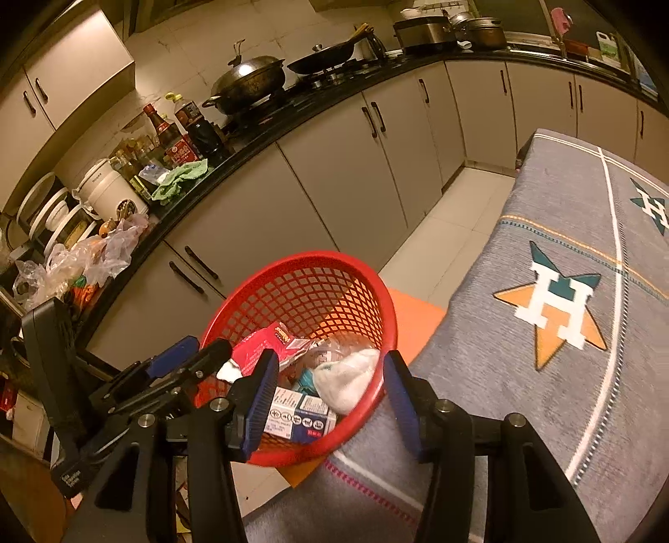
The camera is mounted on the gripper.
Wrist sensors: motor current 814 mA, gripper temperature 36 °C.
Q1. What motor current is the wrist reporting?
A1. 814 mA

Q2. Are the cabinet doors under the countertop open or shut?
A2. Shut

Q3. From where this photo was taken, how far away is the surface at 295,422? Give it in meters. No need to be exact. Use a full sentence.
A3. The distance from the camera to the surface at 295,422 comes out to 0.20 m.

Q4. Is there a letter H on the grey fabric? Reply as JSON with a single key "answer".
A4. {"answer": "yes"}

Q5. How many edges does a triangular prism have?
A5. A triangular prism has nine edges.

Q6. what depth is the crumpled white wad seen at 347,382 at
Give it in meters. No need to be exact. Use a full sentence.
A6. The camera is separated from the crumpled white wad seen at 347,382 by 0.19 m.

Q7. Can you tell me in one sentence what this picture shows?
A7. A black robotic gripper is near a red plastic basket holding packets and wrappers, in a kitchen with pale cabinets, a dark countertop with pots and bottles, and a grey fabric with star patches on the right.

